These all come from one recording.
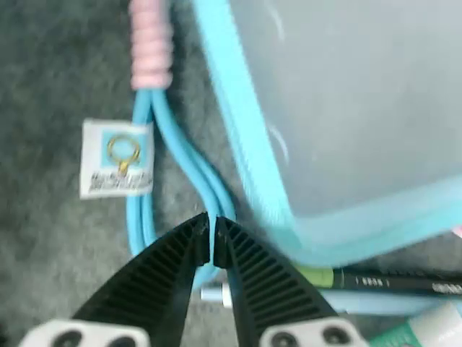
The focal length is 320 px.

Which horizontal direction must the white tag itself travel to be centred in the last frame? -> right
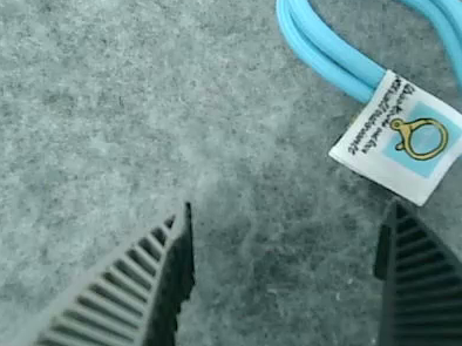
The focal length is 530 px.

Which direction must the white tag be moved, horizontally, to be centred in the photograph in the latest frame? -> left
